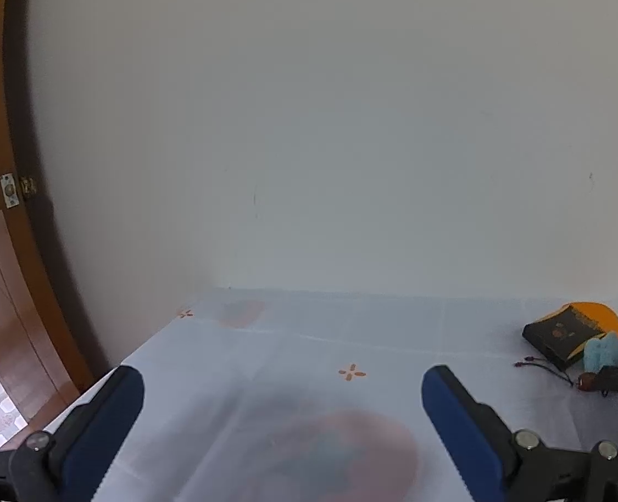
Input: Which is more close to camera, the surface at (522,332) or the surface at (228,301)?
Output: the surface at (522,332)
Input: From this vantage point, how far off is the surface at (133,191), in millimetres?
Output: ~421 mm
Input: At what distance from the camera does the surface at (237,152) appear, in millimetres?
Output: ~352 mm
Input: Depth comparison between the surface at (428,293) and the surface at (159,456): which is farther?
Output: the surface at (428,293)
Input: distance camera the surface at (450,468)
In millimetres, please.
Output: ~152 mm
Input: how far is it the surface at (159,456) to the surface at (228,301)
In millimetres, please.
Output: ~226 mm
Input: Length of the straight line joining the surface at (133,191) and the surface at (450,468), in millimetres?
Output: ~476 mm
Input: Distance from the surface at (237,152) to the surface at (522,332), in millimetres?
Output: ~342 mm
